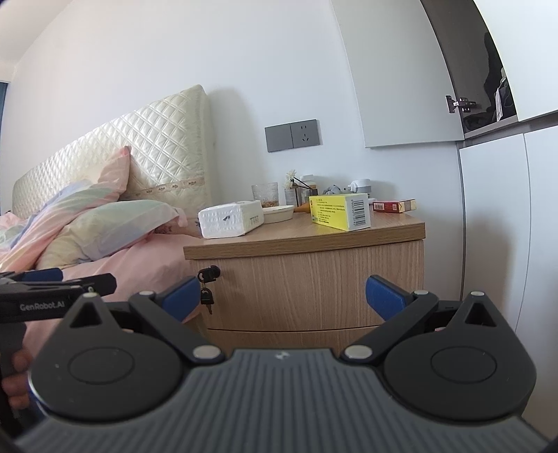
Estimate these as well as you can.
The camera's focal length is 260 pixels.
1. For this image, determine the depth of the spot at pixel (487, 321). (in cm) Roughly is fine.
Around 6 cm.
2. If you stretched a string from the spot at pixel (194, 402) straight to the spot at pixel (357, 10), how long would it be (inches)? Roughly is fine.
Around 41 in.
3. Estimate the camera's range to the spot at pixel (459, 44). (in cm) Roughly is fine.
Around 60 cm.
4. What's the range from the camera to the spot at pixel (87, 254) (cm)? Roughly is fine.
Around 43 cm.
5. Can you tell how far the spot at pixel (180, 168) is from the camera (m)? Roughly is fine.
Around 0.75 m.
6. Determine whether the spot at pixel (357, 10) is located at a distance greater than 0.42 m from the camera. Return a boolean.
True
